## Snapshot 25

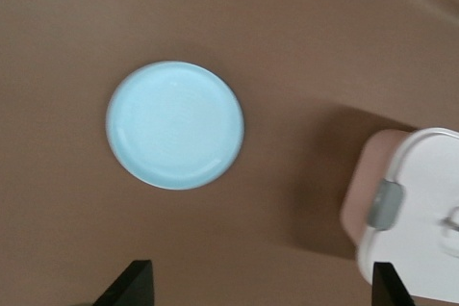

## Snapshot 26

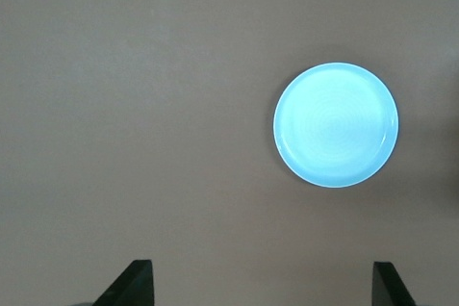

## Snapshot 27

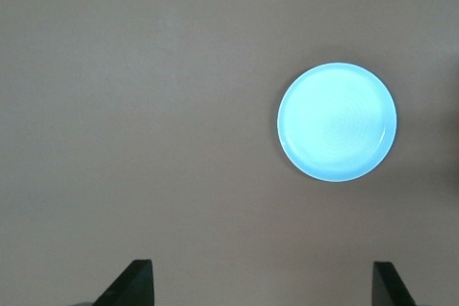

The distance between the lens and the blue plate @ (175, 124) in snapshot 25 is 21.6 inches.
